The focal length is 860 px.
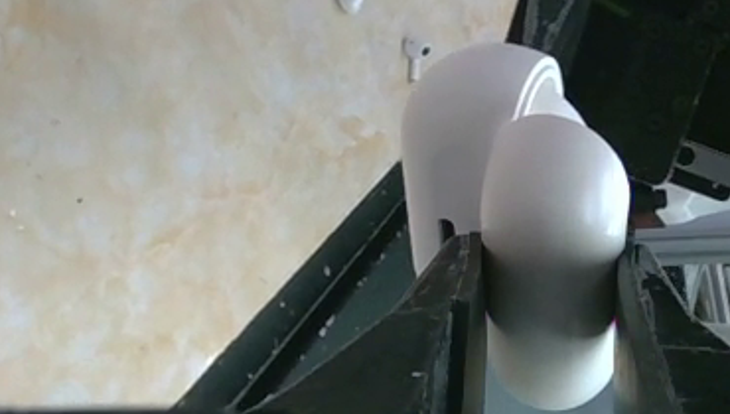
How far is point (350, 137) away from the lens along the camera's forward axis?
53.5 centimetres

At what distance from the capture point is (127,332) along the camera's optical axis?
1.275 ft

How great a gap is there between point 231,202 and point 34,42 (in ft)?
0.408

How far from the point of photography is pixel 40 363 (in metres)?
0.354

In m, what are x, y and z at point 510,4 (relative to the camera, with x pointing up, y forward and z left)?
(0.184, 0.759, -0.131)

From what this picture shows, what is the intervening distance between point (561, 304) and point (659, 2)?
14.9 cm

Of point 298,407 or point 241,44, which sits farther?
point 241,44

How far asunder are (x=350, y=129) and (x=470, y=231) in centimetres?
39.5

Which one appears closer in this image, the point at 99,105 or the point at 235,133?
the point at 99,105

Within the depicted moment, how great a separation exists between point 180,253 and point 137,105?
7.0 centimetres

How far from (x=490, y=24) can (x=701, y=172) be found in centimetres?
49.4

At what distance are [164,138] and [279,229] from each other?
8.9cm

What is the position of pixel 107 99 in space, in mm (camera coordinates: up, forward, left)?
(46, 384, 105)

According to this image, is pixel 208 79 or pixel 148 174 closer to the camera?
pixel 148 174

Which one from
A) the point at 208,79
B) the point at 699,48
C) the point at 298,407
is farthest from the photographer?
the point at 208,79

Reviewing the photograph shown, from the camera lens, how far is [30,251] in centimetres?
35.2

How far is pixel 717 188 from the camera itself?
250mm

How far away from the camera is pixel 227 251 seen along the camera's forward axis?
17.33 inches

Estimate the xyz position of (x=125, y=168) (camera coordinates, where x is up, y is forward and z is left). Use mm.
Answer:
(17, 391, 99)

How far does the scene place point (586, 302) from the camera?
0.434ft

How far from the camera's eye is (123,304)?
388mm

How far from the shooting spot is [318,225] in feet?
1.651

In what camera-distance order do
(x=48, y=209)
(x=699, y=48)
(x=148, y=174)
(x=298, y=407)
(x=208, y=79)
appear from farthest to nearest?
(x=208, y=79)
(x=148, y=174)
(x=48, y=209)
(x=699, y=48)
(x=298, y=407)
